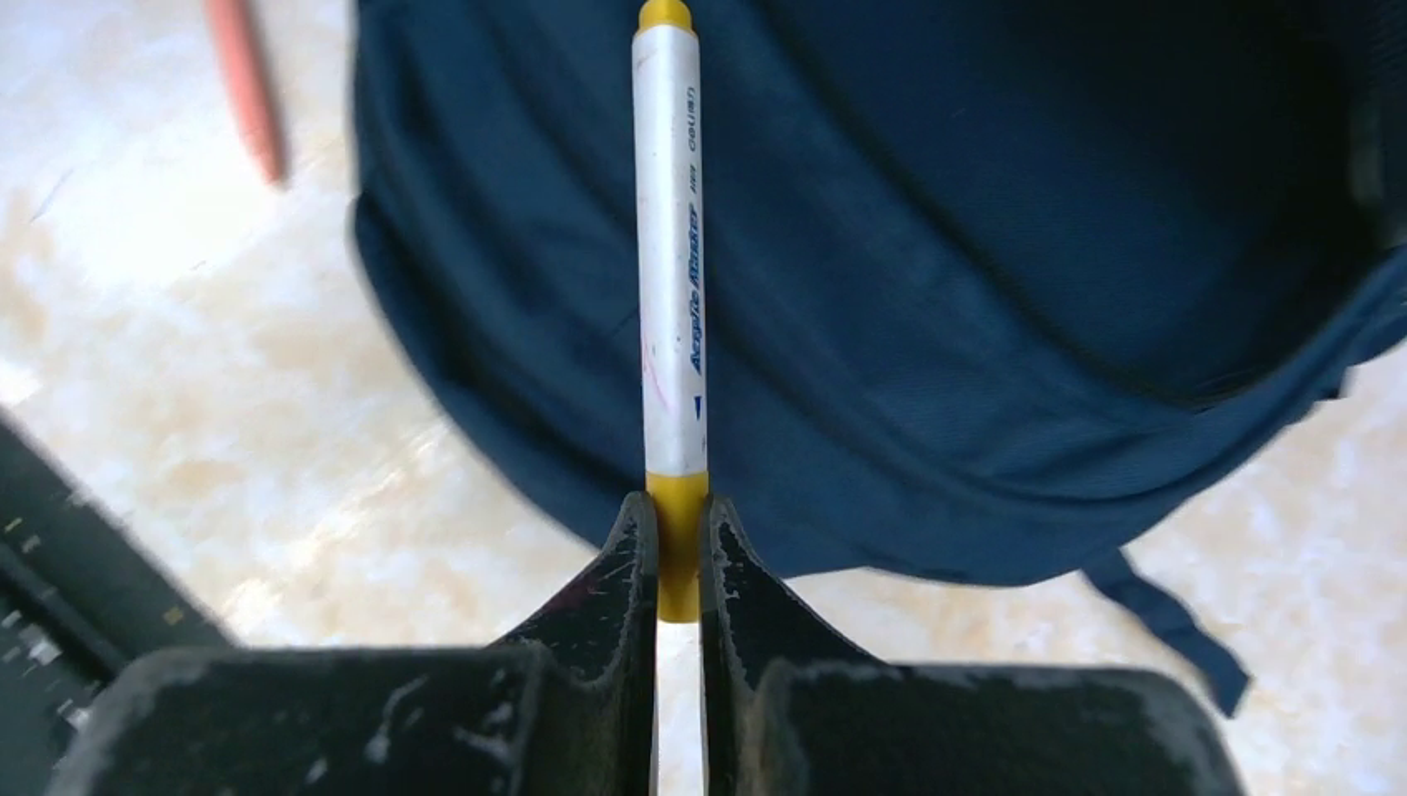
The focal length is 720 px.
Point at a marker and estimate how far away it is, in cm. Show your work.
Location: (666, 42)
Endpoints: (640, 311), (703, 310)
Size in the image = √((703 − 640)² + (311 − 310)²) = 63 px
Physical size ≈ 1.2 cm
Distance = focal length × physical size / size in the image = 720 × 1.2 / 63 = 13.7 cm
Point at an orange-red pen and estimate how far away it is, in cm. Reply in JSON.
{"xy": [236, 37], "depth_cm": 25.0}
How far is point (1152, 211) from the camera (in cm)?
19.1
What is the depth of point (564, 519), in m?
0.22
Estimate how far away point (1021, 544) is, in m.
0.18
